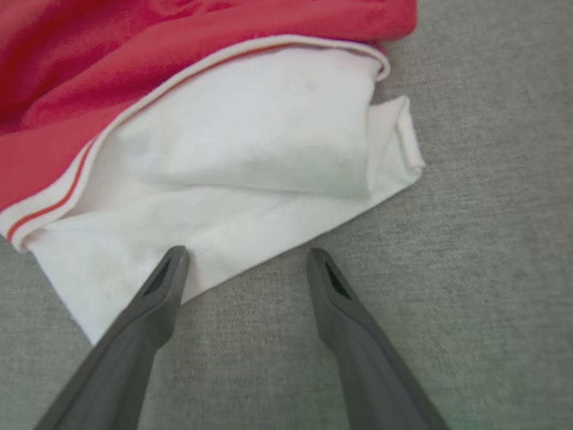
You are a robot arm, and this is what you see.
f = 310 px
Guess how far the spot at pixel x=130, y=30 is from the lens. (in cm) The spot at pixel x=130, y=30 lies at roughly 13.6 centimeters from the camera.
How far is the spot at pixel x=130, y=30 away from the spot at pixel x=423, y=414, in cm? The distance from the spot at pixel x=130, y=30 to the spot at pixel x=423, y=414 is 17.7 centimeters.
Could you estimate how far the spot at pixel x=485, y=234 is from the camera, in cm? The z-distance from the camera to the spot at pixel x=485, y=234 is 9.4 centimeters.
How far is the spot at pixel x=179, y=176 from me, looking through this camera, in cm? The z-distance from the camera to the spot at pixel x=179, y=176 is 9.5 centimeters.
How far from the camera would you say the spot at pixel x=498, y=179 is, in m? The spot at pixel x=498, y=179 is at a depth of 0.100 meters.
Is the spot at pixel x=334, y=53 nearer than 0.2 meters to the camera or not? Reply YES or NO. YES.
